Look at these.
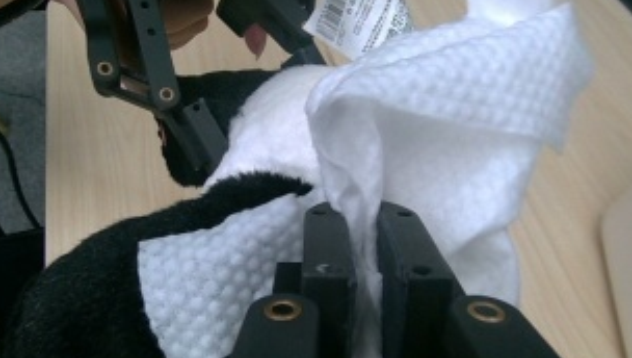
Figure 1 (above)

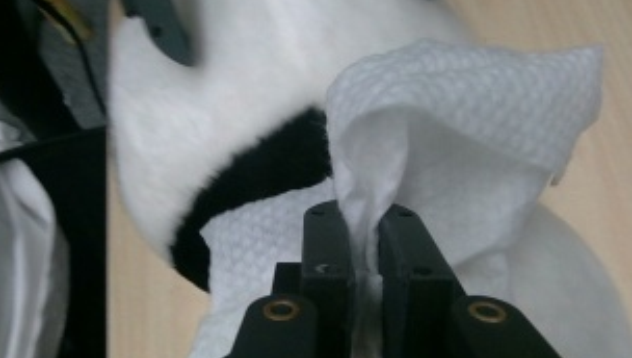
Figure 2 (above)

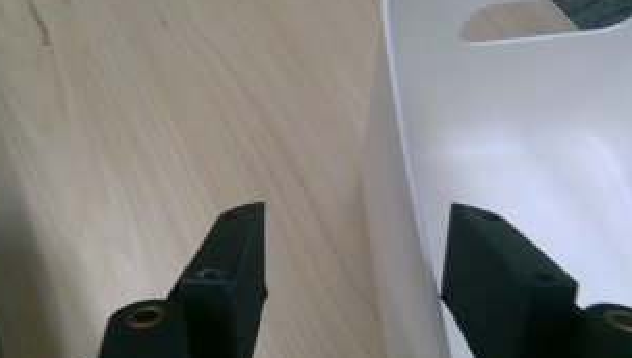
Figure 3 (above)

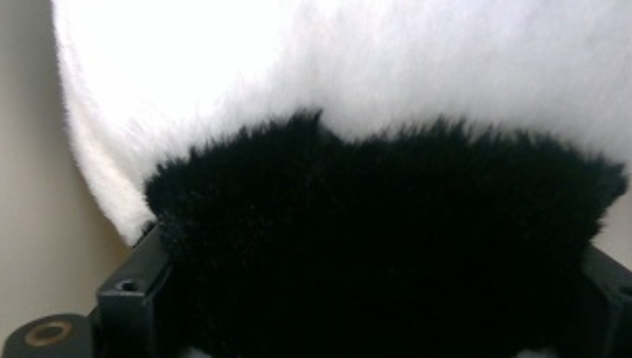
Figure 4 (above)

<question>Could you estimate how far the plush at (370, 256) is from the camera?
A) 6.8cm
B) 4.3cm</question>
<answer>A</answer>
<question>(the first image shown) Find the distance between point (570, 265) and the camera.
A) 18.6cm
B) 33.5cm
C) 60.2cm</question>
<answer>B</answer>
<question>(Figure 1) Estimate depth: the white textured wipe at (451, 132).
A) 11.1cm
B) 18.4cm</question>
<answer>A</answer>
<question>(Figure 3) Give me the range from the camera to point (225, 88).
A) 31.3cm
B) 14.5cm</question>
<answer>A</answer>
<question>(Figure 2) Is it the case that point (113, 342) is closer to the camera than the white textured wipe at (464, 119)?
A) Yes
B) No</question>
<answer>B</answer>
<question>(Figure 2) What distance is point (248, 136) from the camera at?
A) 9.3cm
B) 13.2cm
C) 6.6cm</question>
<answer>B</answer>
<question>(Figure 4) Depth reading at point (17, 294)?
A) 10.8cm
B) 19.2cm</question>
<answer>B</answer>
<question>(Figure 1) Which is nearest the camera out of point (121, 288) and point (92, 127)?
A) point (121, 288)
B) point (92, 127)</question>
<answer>A</answer>
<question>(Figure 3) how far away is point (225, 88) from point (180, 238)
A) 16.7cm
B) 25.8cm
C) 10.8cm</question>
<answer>C</answer>
